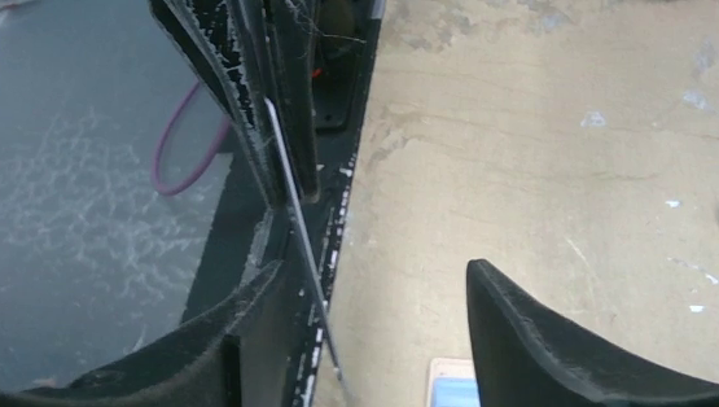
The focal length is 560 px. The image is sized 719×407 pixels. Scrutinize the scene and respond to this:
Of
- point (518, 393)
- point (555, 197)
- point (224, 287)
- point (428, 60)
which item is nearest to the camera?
point (518, 393)

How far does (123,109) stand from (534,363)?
0.56 m

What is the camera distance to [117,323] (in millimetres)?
431

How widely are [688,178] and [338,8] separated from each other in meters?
0.30

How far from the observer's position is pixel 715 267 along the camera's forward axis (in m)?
0.33

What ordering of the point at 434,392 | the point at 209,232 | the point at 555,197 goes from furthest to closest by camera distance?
the point at 209,232, the point at 555,197, the point at 434,392

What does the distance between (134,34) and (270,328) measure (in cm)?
59.6

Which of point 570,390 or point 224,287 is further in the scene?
point 224,287

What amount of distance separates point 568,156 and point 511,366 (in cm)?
33.3

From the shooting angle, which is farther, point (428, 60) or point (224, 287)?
point (428, 60)

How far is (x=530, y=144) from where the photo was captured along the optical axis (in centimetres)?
40.9

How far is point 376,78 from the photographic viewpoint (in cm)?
49.0

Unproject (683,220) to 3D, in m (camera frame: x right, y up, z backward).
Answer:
(0.205, -0.011, -0.345)

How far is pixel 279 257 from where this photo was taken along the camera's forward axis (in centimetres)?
41.5

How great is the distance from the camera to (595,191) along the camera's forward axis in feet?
1.23

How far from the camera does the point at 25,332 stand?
0.45 m

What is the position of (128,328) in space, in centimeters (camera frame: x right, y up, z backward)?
(-17.1, -9.3, -42.5)

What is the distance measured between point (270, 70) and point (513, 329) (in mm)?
86

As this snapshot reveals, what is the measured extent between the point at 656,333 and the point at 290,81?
27.9cm

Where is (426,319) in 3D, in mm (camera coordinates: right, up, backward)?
(44, -76, -365)

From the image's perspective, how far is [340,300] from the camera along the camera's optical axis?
392 millimetres

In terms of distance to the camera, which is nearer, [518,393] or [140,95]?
[518,393]

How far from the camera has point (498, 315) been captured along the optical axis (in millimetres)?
102
